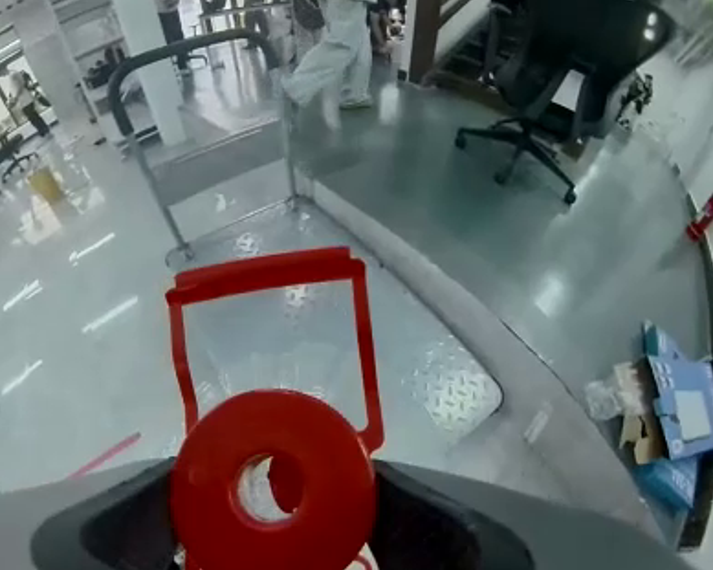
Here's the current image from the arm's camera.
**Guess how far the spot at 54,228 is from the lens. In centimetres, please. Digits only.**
126

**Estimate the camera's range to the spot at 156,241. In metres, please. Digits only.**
1.22

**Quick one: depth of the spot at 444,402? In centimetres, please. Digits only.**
70

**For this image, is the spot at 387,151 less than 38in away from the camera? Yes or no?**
no

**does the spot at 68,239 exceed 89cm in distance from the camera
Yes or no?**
yes

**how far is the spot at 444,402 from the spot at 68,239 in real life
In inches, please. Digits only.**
87

